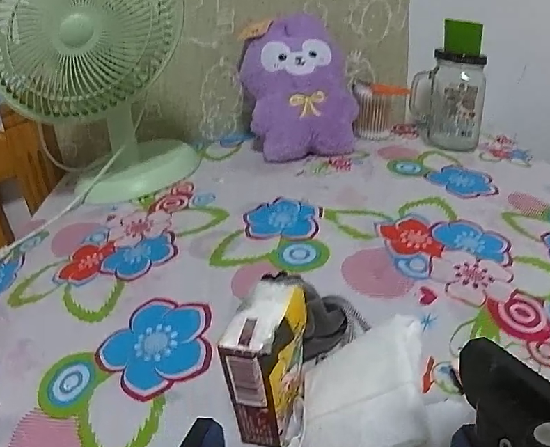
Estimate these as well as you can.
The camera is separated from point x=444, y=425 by 154 millimeters.
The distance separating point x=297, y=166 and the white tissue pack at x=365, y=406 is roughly 395 millimeters.
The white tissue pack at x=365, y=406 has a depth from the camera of 166 millimeters.
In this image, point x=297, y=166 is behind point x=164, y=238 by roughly 124 millimeters.
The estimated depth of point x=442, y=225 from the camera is 383 millimeters.
